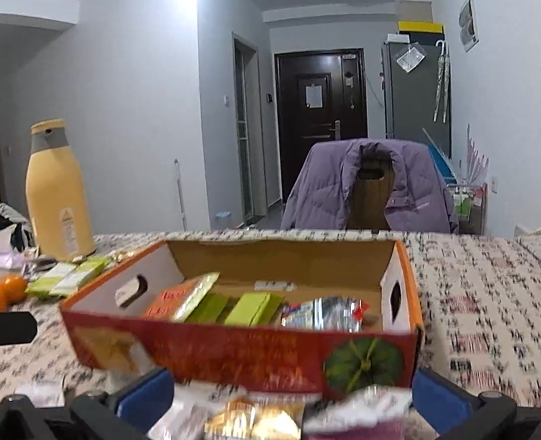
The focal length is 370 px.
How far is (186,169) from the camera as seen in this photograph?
2987 millimetres

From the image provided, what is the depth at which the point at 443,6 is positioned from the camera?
254.0 centimetres

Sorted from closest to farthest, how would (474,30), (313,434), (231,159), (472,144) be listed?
1. (313,434)
2. (474,30)
3. (472,144)
4. (231,159)

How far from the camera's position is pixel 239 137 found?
12.460ft

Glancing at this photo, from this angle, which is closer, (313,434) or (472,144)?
(313,434)

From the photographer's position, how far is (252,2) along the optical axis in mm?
3973

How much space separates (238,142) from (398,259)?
3.439m

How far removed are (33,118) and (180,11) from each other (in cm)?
197.5

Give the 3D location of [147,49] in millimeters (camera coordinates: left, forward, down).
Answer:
(1067, 2824, -1512)

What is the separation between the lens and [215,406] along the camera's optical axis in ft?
0.809

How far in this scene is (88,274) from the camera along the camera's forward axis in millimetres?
563

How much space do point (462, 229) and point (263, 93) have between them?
10.572 ft

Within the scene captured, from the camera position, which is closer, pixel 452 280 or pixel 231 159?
pixel 452 280

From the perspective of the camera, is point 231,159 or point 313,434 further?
point 231,159

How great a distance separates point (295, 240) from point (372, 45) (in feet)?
15.365

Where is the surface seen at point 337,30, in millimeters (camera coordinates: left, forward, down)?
(-823, 4370, -2560)

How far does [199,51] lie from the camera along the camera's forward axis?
277.3 centimetres

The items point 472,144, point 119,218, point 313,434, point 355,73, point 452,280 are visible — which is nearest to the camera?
point 313,434

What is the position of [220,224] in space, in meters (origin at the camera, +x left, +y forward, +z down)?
(0.443, 3.250, 0.037)

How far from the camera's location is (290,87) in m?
4.761

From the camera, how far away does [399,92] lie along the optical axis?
2855mm

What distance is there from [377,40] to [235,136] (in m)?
2.389

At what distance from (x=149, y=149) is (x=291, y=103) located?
2408mm
